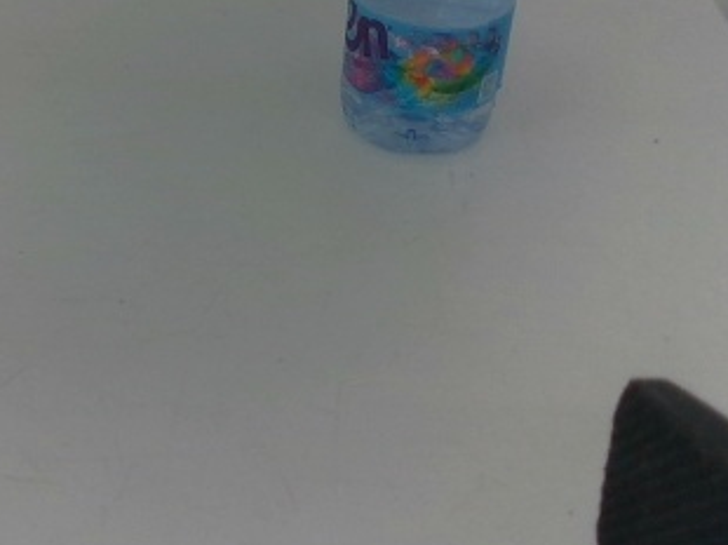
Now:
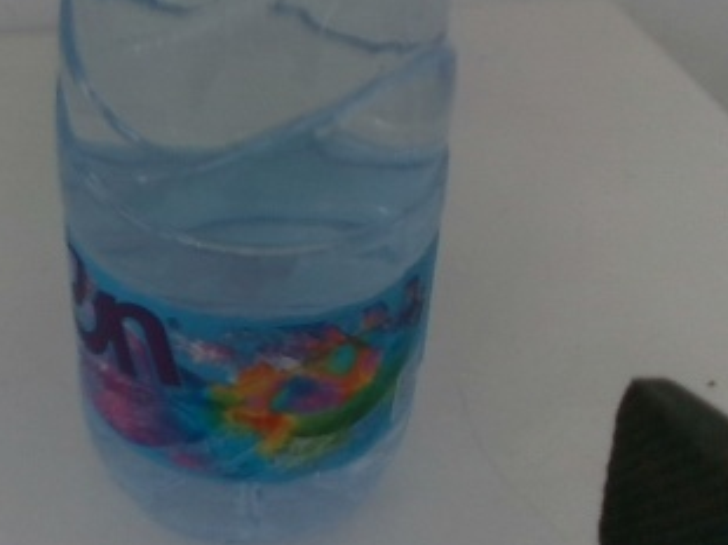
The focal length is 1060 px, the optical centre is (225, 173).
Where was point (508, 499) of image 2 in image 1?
[532, 162]
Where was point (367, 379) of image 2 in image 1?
[467, 70]
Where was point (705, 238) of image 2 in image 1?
[689, 89]
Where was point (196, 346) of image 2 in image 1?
[397, 39]
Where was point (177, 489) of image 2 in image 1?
[378, 117]
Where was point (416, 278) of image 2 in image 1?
[496, 28]
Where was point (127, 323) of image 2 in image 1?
[371, 30]
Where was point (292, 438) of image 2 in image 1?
[431, 91]
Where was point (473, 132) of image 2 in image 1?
[573, 27]
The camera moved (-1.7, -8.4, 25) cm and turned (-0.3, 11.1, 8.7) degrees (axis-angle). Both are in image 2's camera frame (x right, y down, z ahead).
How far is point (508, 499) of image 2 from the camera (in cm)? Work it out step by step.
Same point in image 1: (532, 162)
Lens distortion: small
Without the rotation = (532, 162) rotated by (0.3, -11.1, -8.7) degrees = (314, 128)
Disparity in y = 128 − 499 = -371 px
Pixels from centre = 128 − 173 = -45 px
Depth = (focal length × move down − pixels from centre × move ahead) ÷ disparity = (1060 × (-8.4) − (-45) × 25) ÷ (-371) = (-8904 − (-1125)) ÷ (-371) = -7779 ÷ (-371) = 21.0 cm
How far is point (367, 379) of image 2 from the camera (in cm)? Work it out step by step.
Same point in image 1: (467, 70)
Lens distortion: small
Without the rotation = (467, 70) rotated by (0.3, -11.1, -8.7) degrees = (240, 48)
Disparity in y = 48 − 379 = -331 px
Pixels from centre = 48 − 173 = -125 px
Depth = (focal length × move down − pixels from centre × move ahead) ÷ disparity = (1060 × (-8.4) − (-125) × 25) ÷ (-331) = (-8904 − (-3125)) ÷ (-331) = -5779 ÷ (-331) = 17.5 cm
